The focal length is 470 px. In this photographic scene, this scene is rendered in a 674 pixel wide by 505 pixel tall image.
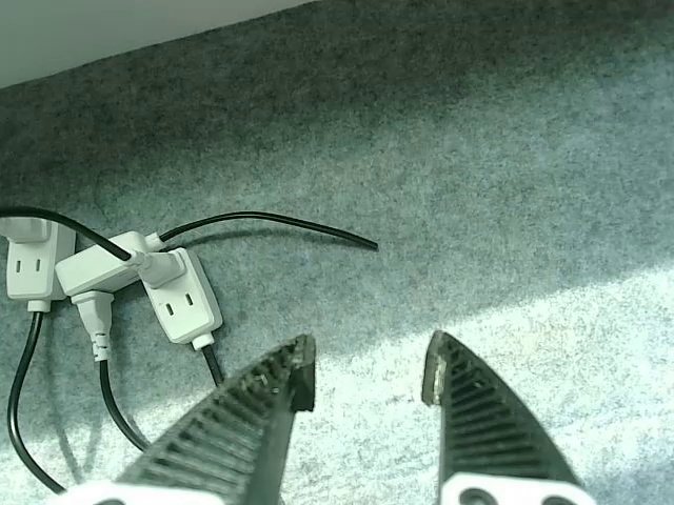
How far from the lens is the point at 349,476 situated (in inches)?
10.15

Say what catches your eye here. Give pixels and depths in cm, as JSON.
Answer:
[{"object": "white plug", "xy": [100, 268], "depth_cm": 26.0}]

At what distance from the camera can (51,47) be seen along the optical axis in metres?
0.301

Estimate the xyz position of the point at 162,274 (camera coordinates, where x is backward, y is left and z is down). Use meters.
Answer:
(-0.258, 0.101, 0.011)

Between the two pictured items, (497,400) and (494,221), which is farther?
(494,221)

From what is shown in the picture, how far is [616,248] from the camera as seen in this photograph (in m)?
0.276

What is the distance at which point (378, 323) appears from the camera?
274 mm

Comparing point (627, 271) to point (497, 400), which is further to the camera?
point (627, 271)

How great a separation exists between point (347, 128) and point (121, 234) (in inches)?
6.06

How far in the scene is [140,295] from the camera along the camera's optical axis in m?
0.285

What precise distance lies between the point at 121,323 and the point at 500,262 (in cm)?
22.6

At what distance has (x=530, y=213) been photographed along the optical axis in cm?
28.3

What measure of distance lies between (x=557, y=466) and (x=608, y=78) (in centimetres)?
29.0

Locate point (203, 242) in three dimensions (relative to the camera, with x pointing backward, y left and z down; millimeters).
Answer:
(-289, 89, -6)

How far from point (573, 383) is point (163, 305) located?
9.05 inches

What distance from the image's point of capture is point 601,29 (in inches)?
12.02

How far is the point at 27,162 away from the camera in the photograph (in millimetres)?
305
